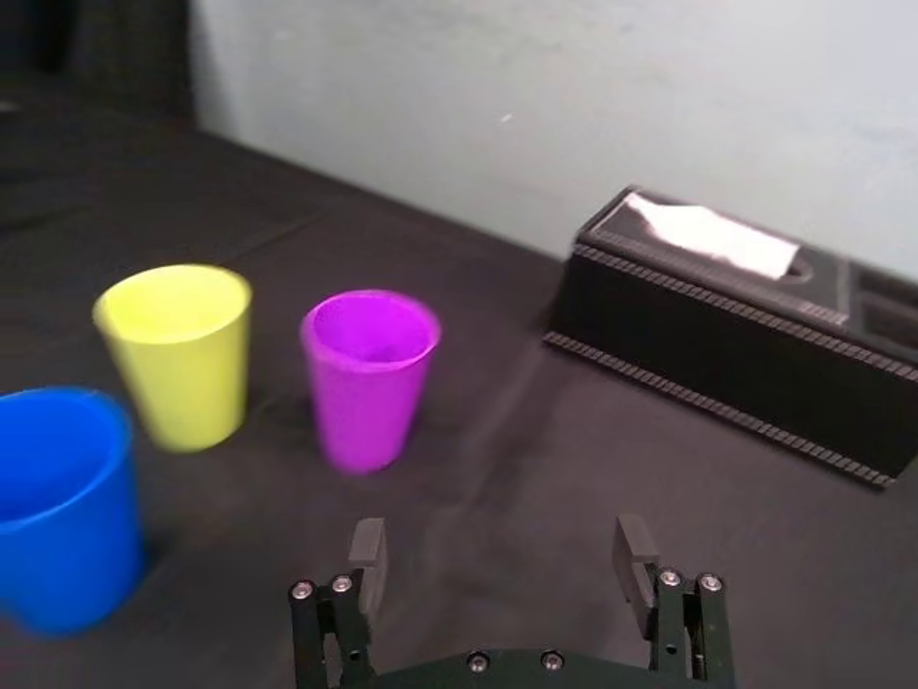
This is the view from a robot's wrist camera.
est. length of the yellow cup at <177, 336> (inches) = 3.7
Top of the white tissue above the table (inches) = 4.3
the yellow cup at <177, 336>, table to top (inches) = 3.2
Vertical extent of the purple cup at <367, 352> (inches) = 3.2
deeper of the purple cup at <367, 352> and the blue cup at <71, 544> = purple cup
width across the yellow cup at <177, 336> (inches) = 2.5
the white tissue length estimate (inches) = 4.7
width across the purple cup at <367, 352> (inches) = 2.4
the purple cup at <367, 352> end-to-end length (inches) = 3.7
